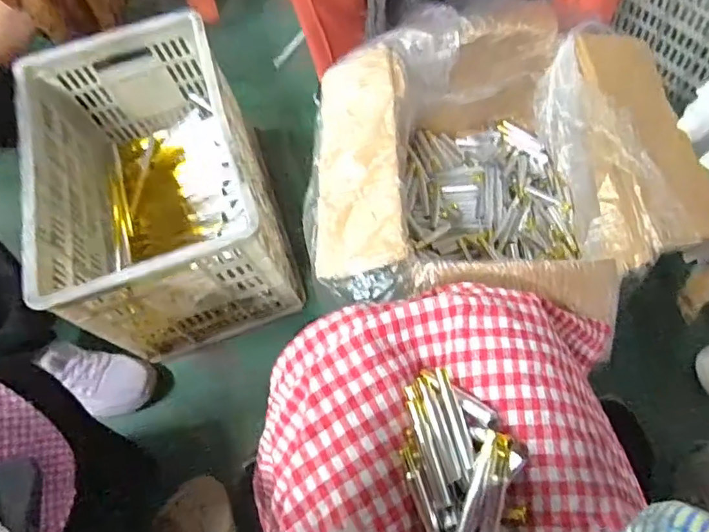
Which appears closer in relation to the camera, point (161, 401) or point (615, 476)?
point (615, 476)

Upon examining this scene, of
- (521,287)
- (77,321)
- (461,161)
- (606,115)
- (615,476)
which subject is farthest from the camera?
(461,161)

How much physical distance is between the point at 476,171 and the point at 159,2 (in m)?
0.827

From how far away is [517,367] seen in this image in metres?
0.431

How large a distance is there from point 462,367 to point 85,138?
86.4 cm

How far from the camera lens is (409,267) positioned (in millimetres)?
583

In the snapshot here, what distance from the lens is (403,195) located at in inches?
24.55

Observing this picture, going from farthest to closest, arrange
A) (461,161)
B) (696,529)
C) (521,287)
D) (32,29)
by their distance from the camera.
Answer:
(32,29) > (461,161) > (521,287) > (696,529)

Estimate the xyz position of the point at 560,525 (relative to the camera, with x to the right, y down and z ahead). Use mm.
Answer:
(163, 205, 365)

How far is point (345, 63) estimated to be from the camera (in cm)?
78.3

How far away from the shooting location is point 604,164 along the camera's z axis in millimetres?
643

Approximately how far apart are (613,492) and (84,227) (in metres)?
0.838

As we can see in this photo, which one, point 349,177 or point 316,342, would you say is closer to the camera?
point 316,342

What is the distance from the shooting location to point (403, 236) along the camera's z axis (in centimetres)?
59.0

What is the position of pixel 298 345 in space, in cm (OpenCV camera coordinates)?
(-5.1, 7.8, 48.8)

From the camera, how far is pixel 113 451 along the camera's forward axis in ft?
2.166

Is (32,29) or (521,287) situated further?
(32,29)

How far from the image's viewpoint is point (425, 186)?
2.954 feet

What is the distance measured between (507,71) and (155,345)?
734 millimetres

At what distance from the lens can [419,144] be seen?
36.30 inches

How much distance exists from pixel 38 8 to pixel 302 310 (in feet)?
2.566

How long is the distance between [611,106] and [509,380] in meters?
0.426

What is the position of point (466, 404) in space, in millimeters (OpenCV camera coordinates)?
(99, 122, 420)
